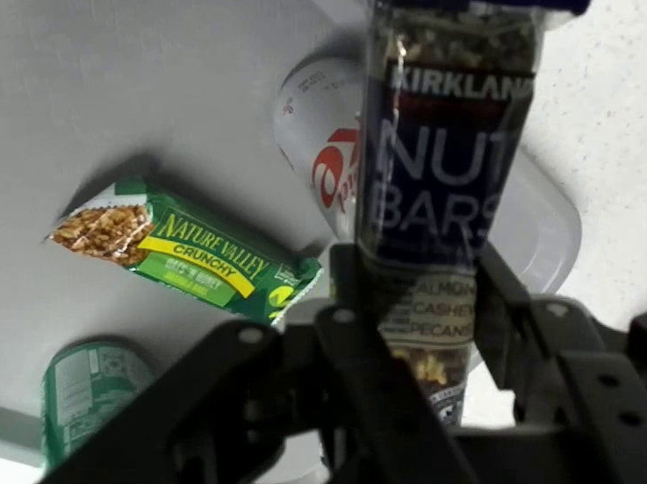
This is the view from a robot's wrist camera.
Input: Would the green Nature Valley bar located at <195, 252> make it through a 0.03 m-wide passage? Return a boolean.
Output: False
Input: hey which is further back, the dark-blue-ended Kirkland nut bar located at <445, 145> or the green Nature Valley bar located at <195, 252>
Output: The green Nature Valley bar
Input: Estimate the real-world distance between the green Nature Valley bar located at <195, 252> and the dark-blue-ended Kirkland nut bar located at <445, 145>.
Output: 0.194 m
